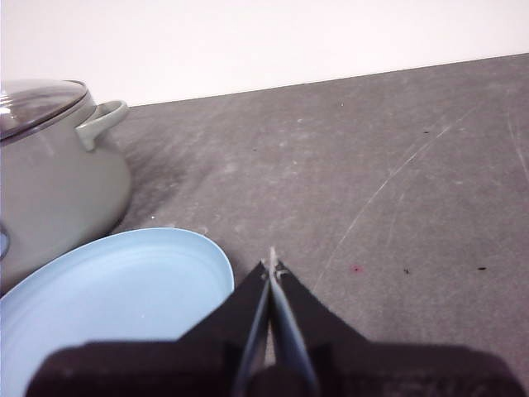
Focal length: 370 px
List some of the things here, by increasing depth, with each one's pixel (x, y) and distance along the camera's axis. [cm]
- light blue plate: [153, 284]; 31.7 cm
- gray cooking pot: [65, 182]; 33.1 cm

